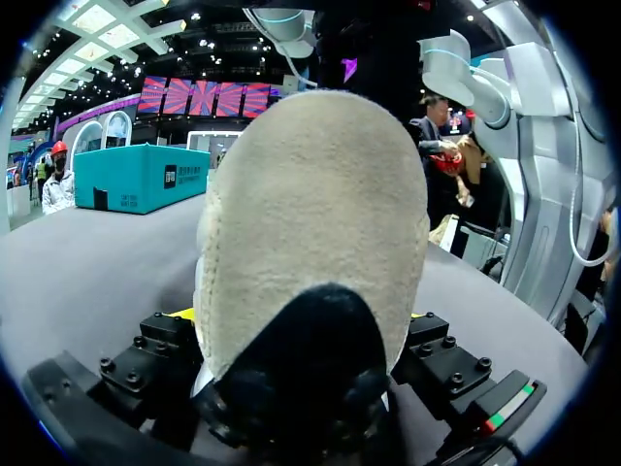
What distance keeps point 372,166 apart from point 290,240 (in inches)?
1.04

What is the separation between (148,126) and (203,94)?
1629mm

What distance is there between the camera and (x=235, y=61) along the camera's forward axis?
3.68m

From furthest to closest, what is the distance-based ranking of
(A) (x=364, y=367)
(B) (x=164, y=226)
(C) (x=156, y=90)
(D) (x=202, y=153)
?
1. (C) (x=156, y=90)
2. (D) (x=202, y=153)
3. (B) (x=164, y=226)
4. (A) (x=364, y=367)

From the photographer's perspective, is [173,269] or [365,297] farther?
[173,269]

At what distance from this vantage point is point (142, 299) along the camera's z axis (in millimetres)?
119

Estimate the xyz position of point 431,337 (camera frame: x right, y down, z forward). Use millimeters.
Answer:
(52, 43, 64)

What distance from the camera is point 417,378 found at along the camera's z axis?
0.05 metres

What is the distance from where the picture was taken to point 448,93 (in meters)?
0.31

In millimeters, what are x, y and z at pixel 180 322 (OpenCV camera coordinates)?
(-49, 36, 65)

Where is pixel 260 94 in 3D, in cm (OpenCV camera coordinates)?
(-109.9, -350.3, 428.7)

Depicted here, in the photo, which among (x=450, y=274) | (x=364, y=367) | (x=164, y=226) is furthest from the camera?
(x=164, y=226)

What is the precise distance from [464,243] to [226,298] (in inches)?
54.59

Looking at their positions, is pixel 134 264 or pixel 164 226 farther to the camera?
pixel 164 226

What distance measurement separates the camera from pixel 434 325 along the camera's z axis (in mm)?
66

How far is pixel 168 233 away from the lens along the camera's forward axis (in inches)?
10.12

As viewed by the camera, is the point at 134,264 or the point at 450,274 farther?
the point at 450,274

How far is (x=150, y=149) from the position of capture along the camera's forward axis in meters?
0.29

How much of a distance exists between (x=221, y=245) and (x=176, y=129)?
5586 mm

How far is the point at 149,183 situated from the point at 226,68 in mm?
5562

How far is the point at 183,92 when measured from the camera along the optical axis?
11.801 feet

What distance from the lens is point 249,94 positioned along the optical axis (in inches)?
165.64

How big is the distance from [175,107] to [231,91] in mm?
1501
